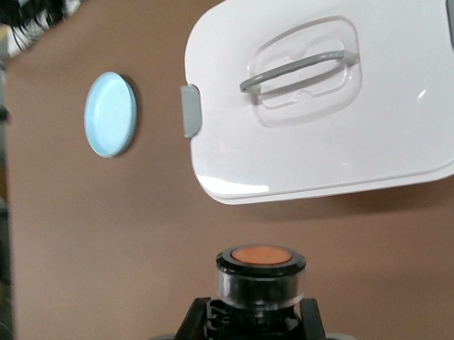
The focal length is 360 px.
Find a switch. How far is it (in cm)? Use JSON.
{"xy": [260, 281], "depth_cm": 12.8}
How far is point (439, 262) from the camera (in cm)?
42.0
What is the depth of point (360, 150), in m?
0.318
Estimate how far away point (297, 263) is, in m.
0.139
